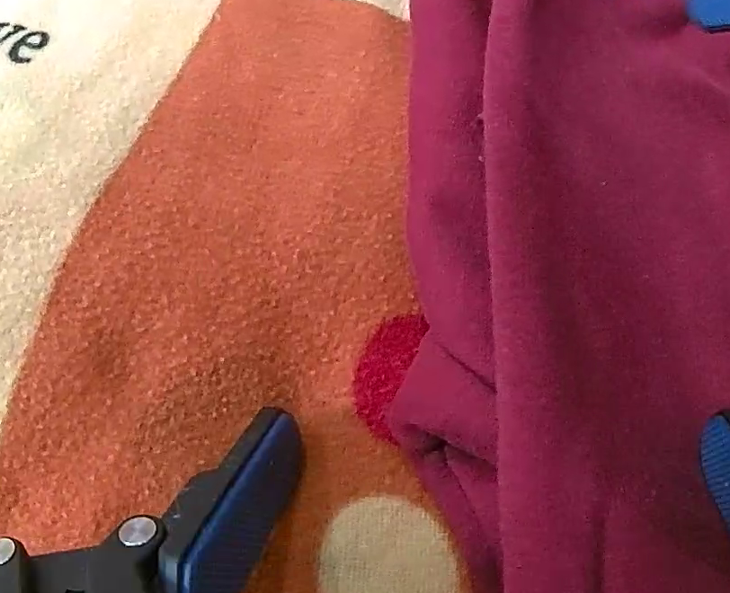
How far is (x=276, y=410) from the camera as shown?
0.114 meters

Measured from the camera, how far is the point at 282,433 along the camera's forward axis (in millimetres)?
108

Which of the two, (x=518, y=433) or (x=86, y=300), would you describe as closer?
(x=518, y=433)

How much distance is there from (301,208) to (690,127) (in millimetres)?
114

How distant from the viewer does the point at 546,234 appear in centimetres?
10.8

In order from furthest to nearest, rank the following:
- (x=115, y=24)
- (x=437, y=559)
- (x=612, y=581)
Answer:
(x=115, y=24) > (x=437, y=559) > (x=612, y=581)

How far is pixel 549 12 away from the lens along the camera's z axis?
0.439 feet

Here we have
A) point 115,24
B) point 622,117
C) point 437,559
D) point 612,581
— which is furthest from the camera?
point 115,24

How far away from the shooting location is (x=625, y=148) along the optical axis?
127 millimetres

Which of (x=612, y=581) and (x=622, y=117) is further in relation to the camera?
(x=622, y=117)

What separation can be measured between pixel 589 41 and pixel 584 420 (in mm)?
109

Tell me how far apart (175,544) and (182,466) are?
3.3cm

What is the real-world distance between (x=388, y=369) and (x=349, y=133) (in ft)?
0.228

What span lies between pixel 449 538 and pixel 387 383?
3.8 cm

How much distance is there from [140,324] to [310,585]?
2.58 inches

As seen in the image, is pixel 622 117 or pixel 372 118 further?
pixel 372 118

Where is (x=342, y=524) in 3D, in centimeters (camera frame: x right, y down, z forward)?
(-0.6, 4.7, 11.0)

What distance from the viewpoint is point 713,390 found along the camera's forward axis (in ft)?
0.343

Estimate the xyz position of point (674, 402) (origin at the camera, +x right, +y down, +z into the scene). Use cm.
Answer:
(6.4, 2.4, 10.2)

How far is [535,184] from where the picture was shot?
4.35 inches

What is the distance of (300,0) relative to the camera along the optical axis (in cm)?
17.1

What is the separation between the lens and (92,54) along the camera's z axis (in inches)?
5.89

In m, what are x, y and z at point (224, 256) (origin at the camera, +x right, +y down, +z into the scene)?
(-0.034, -0.009, 0.132)
